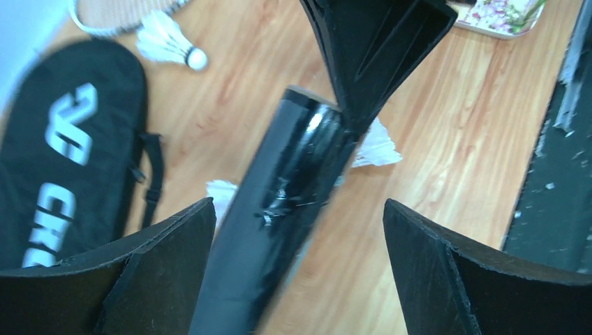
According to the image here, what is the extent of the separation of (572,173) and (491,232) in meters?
0.100

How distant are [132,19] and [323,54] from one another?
0.438 meters

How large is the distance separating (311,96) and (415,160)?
7.52 inches

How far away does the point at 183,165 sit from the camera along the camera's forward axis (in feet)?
1.255

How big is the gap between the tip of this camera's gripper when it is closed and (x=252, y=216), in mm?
57

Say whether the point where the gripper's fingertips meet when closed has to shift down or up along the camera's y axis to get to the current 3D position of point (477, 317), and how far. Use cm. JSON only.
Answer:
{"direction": "down", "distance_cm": 1.8}

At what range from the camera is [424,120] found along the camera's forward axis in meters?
0.343

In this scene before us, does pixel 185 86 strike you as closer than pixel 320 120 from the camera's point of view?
No

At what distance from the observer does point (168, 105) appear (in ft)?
1.348

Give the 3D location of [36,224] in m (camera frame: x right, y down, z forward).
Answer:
(-0.350, 0.071, 0.394)

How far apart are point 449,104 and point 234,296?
303mm

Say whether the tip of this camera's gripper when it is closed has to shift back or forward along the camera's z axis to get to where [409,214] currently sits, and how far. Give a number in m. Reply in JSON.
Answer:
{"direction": "back", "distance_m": 0.028}

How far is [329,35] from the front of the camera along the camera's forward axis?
14.2 cm

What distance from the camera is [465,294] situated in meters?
0.076

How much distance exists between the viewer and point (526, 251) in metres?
0.288

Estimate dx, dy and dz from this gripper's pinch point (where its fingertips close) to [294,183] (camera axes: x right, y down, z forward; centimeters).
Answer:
(-0.3, -0.9, 4.1)

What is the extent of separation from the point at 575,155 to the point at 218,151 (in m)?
0.390

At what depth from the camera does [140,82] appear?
0.411m

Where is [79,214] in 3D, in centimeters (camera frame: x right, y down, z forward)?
(-28.7, 5.7, 38.5)

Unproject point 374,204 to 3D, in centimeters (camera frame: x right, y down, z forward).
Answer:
(7.9, 3.6, 32.9)

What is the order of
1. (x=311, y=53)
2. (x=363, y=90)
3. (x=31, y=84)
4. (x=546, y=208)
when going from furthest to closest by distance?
(x=31, y=84)
(x=311, y=53)
(x=546, y=208)
(x=363, y=90)

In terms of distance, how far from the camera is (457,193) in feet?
1.036

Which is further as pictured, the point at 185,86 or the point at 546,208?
the point at 185,86

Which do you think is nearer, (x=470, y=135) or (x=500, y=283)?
(x=500, y=283)

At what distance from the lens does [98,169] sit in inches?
15.58

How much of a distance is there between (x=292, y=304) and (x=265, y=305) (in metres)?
0.119

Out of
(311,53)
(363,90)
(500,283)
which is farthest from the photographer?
(311,53)
